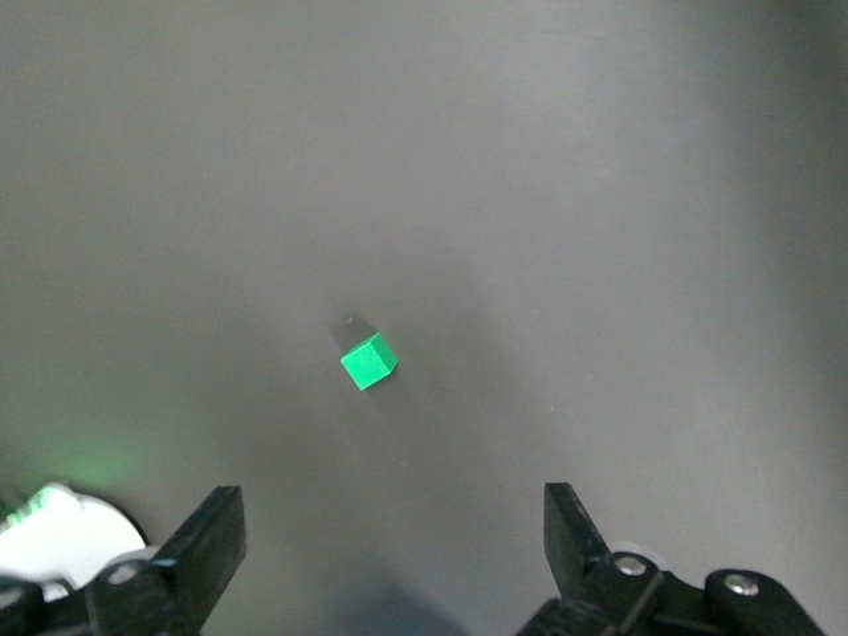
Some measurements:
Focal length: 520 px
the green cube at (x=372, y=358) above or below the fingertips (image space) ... above
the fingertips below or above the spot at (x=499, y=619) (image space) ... above
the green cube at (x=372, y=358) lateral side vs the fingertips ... left
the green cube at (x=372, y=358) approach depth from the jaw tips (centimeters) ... 32
